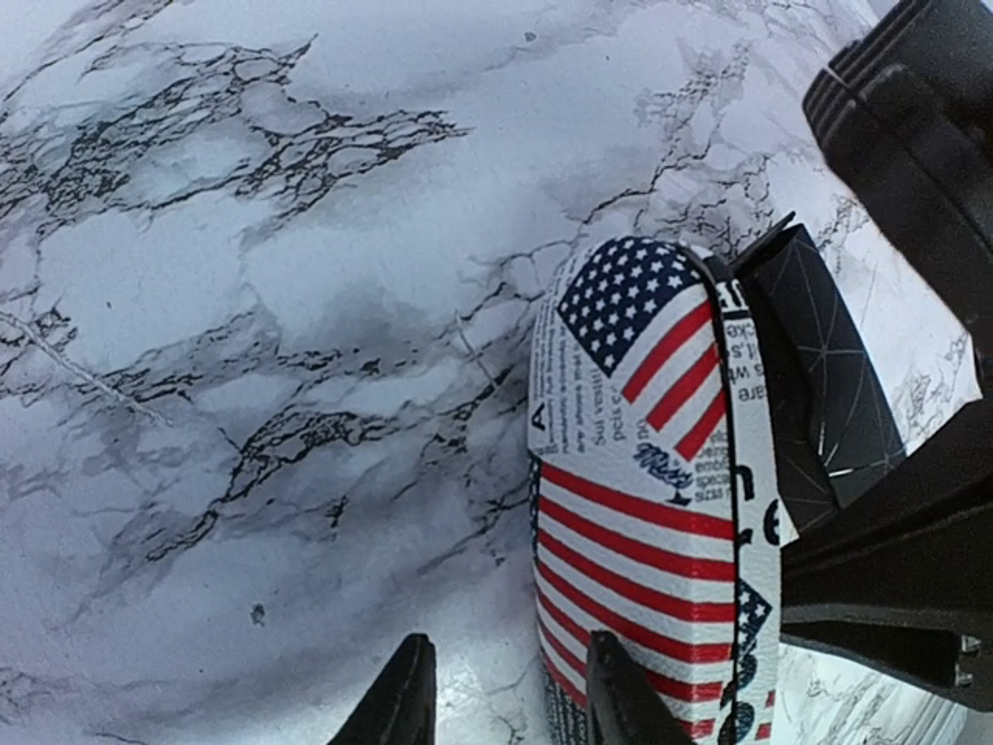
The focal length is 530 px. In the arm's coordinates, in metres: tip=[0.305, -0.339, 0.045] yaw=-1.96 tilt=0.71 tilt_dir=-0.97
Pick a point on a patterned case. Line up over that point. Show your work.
Patterned case: pixel (652, 498)
Where the gripper would land: (452, 610)
Offset right in the picture ≈ 0.022 m
Offset up in the picture ≈ 0.032 m
Picture right, in the arm's axes = (cos(yaw), sin(yaw)) = (cos(-1.96), sin(-1.96)) = (-0.379, -0.925)
Picture up, in the arm's axes = (-sin(yaw), cos(yaw)) = (0.925, -0.379)
Move = offset right × picture right + offset up × picture up = 0.022 × (-0.379, -0.925) + 0.032 × (0.925, -0.379) = (0.021, -0.032) m
Goal = tip + move = (0.305, -0.339) + (0.021, -0.032) = (0.326, -0.371) m
Distance to move = √(0.021² + (-0.032)²) = 0.038 m
Lined up before moving (within 0.02 m)? 0.038 ≥ 0.02, so no
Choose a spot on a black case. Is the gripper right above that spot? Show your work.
Black case: pixel (830, 388)
Where the gripper would land: (452, 610)
Offset right in the picture ≈ 0.118 m
Offset up in the picture ≈ 0.058 m
Picture right, in the arm's axes = (cos(yaw), sin(yaw)) = (cos(-1.96), sin(-1.96)) = (-0.379, -0.925)
Picture up, in the arm's axes = (-sin(yaw), cos(yaw)) = (0.925, -0.379)
Move = offset right × picture right + offset up × picture up = 0.118 × (-0.379, -0.925) + 0.058 × (0.925, -0.379) = (0.009, -0.131) m
Goal = tip + move = (0.305, -0.339) + (0.009, -0.131) = (0.314, -0.470) m
Distance to move = √(0.009² + (-0.131)²) = 0.131 m
Lined up (within 0.02 m)? 0.131 ≥ 0.02, so no
